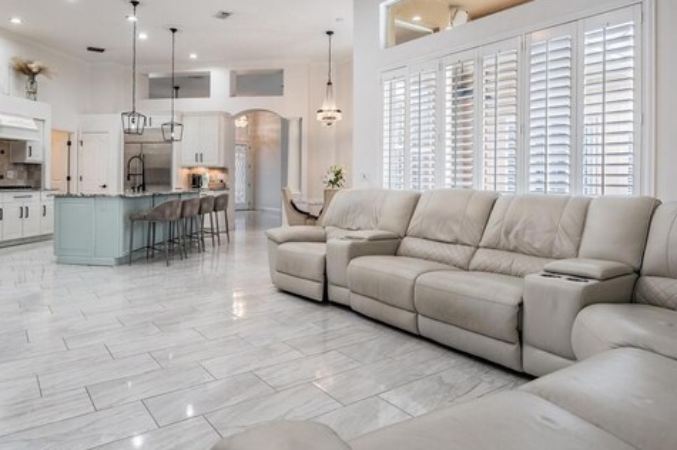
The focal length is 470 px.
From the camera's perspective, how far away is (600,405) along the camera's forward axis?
151 cm

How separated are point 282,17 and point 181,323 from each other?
5573mm

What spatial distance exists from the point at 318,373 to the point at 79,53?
9.42 meters

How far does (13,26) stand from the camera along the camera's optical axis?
7.59 m

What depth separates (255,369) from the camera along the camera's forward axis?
287cm

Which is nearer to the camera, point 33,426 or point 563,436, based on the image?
point 563,436

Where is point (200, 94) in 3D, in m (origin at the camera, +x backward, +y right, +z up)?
(-11.76, -3.61, 3.40)

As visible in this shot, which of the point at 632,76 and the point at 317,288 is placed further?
the point at 317,288

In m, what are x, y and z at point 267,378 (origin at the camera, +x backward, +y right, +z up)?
(-2.76, -0.42, -0.89)

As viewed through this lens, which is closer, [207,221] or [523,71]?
[523,71]

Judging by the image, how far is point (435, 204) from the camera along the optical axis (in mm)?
4218

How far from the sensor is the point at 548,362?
2675 millimetres

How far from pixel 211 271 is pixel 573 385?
4.81m

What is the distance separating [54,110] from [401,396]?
31.0 feet

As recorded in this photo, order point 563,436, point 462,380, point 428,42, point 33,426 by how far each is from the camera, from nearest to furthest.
point 563,436 < point 33,426 < point 462,380 < point 428,42

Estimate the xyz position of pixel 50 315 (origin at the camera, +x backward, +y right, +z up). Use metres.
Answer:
(-3.86, -2.43, -0.76)

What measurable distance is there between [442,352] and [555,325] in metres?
0.84

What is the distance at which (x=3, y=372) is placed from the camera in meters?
2.72

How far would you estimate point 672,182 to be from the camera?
3279 mm

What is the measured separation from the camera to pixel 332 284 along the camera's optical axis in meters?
4.21

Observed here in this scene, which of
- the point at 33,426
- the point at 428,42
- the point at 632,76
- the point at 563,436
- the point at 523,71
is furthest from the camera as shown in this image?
the point at 428,42

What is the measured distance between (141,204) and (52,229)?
310 cm

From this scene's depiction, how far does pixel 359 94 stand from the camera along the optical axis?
19.4ft
